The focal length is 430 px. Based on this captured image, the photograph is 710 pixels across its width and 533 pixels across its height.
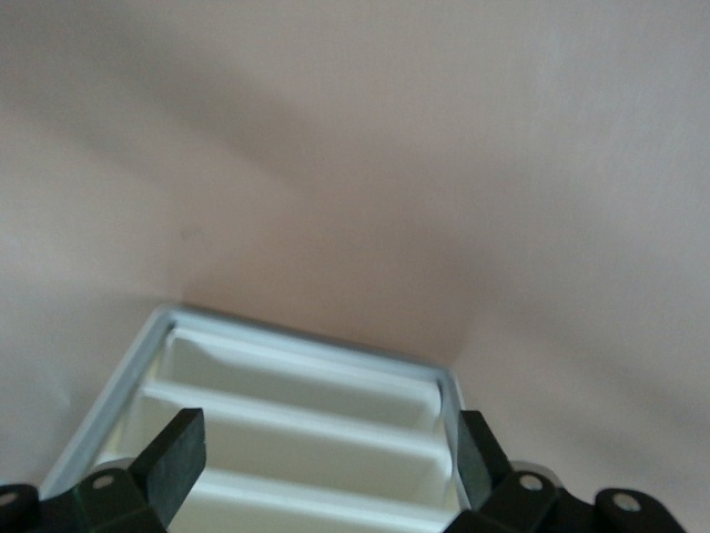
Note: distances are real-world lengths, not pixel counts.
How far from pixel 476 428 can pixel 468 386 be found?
320mm

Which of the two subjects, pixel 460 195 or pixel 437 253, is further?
pixel 437 253

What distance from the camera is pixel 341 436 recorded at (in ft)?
1.14

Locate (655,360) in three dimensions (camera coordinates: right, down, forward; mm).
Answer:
(286, 86, 411)

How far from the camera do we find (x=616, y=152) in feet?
1.00

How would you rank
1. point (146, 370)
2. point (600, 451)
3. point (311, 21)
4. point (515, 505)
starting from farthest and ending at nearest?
point (600, 451), point (146, 370), point (311, 21), point (515, 505)

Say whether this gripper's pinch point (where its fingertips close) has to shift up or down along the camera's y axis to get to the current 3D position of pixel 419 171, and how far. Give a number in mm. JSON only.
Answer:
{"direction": "up", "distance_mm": 136}

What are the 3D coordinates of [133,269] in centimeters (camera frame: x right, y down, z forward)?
(-19.7, -0.2, 37.5)

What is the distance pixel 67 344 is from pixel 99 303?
74mm

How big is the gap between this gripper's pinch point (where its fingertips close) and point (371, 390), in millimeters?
254

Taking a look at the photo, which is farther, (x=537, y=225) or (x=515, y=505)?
(x=537, y=225)

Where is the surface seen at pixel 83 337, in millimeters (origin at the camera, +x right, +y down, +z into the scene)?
(-271, 65, 421)

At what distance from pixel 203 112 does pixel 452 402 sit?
0.31 meters

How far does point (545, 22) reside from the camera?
0.865 feet

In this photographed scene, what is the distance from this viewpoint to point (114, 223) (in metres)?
0.35

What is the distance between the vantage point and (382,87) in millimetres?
287

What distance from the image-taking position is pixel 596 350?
407 millimetres

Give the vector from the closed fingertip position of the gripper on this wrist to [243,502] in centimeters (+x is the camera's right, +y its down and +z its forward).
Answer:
(-6.4, 8.7, 11.2)

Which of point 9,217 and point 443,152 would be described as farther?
point 9,217

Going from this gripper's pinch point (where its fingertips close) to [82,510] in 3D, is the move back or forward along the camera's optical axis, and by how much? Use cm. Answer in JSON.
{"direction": "back", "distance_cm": 7.0}

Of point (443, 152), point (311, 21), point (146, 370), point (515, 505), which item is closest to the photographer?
point (515, 505)

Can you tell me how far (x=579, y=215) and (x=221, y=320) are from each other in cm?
31.4

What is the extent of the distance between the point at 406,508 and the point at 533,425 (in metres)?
0.23

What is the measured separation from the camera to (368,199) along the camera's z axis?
13.06 inches

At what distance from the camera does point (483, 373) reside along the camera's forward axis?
16.87 inches

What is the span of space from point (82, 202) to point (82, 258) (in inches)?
2.18

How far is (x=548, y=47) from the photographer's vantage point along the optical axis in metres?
0.27
